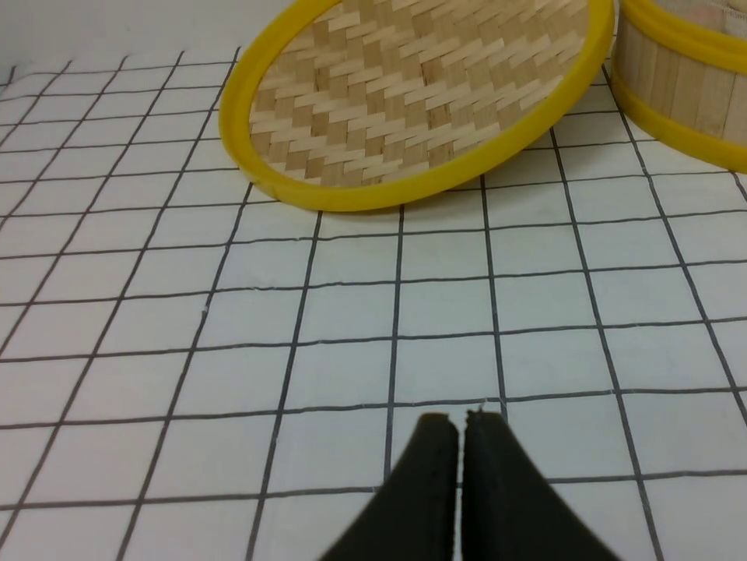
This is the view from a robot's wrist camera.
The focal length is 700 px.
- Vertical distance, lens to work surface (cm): 23
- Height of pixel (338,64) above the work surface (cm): 2
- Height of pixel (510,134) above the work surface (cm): 4
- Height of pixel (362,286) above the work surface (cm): 0
